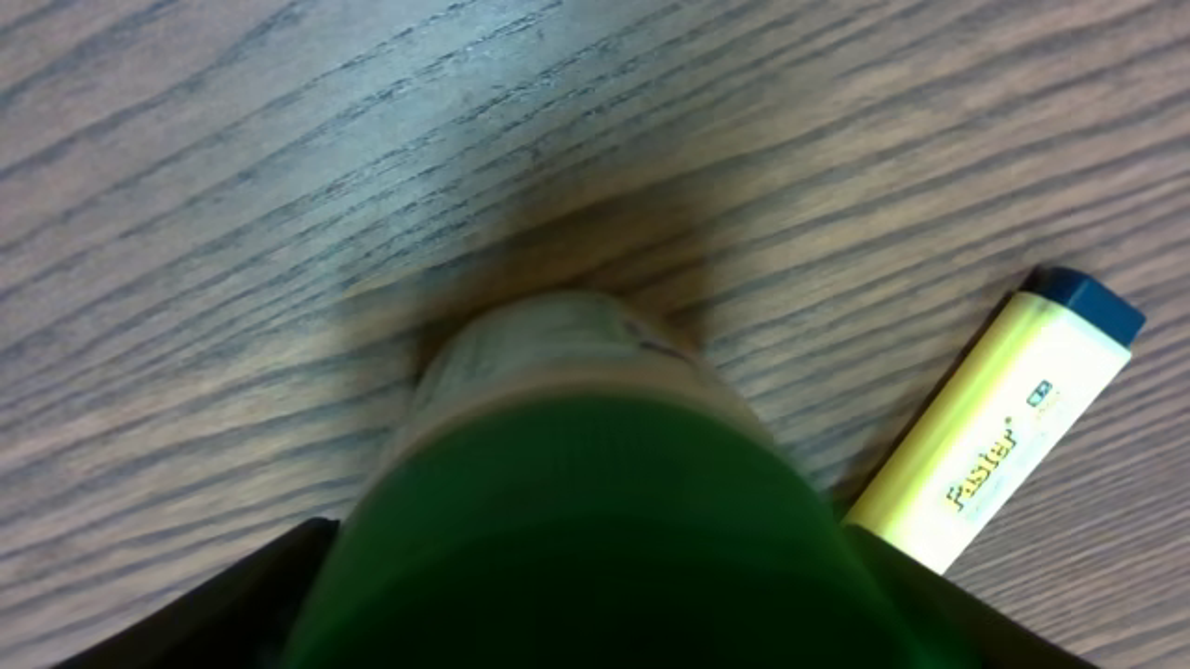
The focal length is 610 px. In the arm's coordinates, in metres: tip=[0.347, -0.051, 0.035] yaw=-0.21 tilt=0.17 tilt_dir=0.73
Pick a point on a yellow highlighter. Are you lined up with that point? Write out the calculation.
Yellow highlighter: pixel (1051, 352)
Going straight down, the gripper lands at: (571, 437)
Gap right in the picture ≈ 0.099 m
Gap up in the picture ≈ 0.022 m
Picture right, in the arm's axes = (cos(yaw), sin(yaw)) = (cos(-0.21), sin(-0.21)) = (0.978, -0.208)
Picture up, in the arm's axes = (-sin(yaw), cos(yaw)) = (0.208, 0.978)
Move = gap right × picture right + gap up × picture up = 0.099 × (0.978, -0.208) + 0.022 × (0.208, 0.978) = (0.101, 0.001) m
New position = tip + move = (0.347, -0.051) + (0.101, 0.001) = (0.448, -0.050) m
Length of the move = √(0.101² + 0.001²) = 0.101 m
Lined up (within 0.02 m)? 0.101 ≥ 0.02, so no
